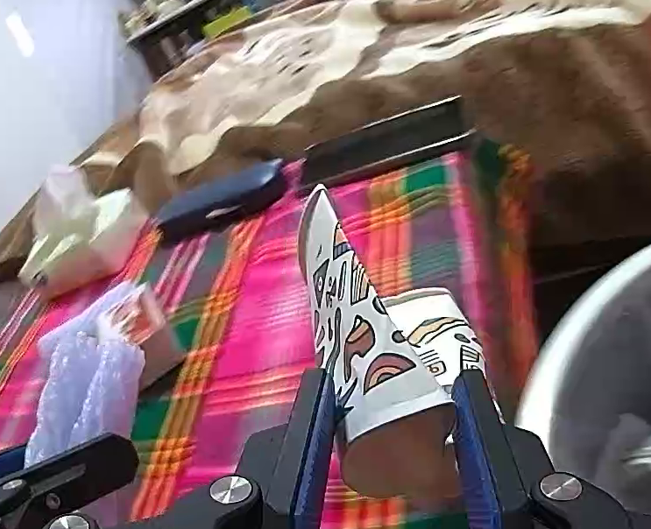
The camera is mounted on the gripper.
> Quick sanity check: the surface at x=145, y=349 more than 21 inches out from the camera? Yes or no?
no
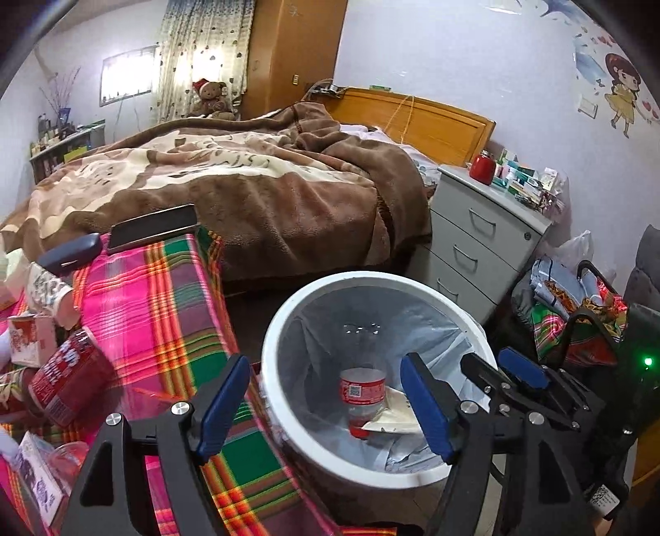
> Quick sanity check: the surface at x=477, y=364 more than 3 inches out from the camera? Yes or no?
yes
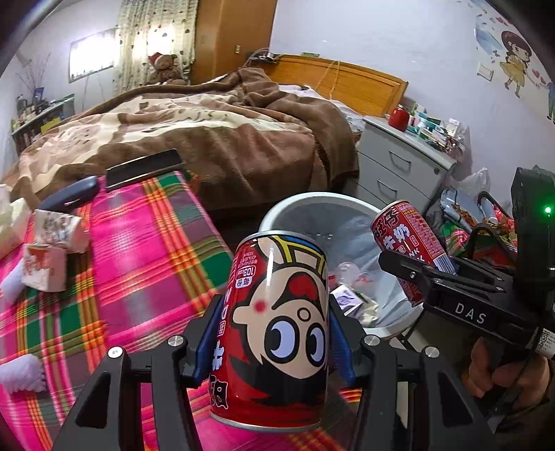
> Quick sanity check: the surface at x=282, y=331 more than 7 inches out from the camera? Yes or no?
no
